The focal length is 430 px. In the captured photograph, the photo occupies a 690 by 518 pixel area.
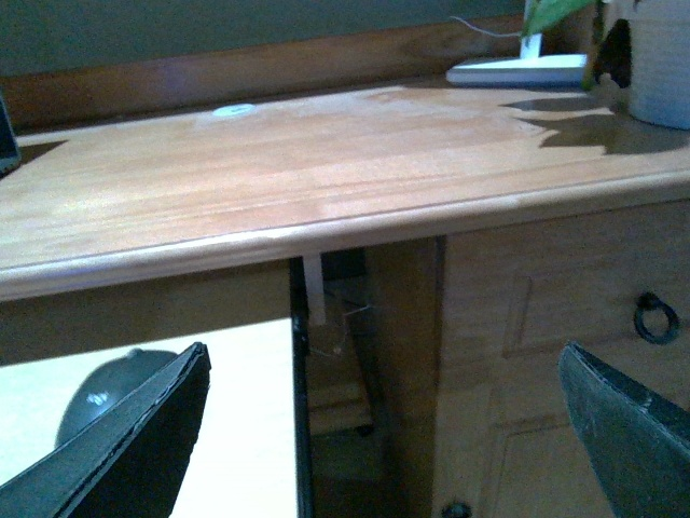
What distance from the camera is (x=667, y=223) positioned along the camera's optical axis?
341mm

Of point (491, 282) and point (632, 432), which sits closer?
point (632, 432)

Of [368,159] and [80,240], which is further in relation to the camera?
[368,159]

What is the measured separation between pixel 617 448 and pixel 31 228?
1.333ft

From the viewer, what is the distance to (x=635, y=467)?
78 mm

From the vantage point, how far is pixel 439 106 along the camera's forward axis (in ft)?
1.775

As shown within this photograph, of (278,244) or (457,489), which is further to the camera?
(457,489)

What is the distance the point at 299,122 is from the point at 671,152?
1.291 feet

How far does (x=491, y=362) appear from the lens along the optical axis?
0.416 meters

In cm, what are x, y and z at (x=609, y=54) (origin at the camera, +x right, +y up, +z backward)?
(28.7, 22.8, -46.1)

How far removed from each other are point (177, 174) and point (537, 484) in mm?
580

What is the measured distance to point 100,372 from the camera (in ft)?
0.824

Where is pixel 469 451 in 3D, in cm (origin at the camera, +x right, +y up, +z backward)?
(14.7, -22.2, -50.5)

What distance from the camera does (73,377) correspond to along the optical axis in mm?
290

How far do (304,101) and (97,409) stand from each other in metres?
0.536

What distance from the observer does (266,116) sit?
0.599 m

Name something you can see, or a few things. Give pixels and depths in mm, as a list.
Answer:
- mouse [106,394]: 237 mm

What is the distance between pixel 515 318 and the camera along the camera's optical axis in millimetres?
386
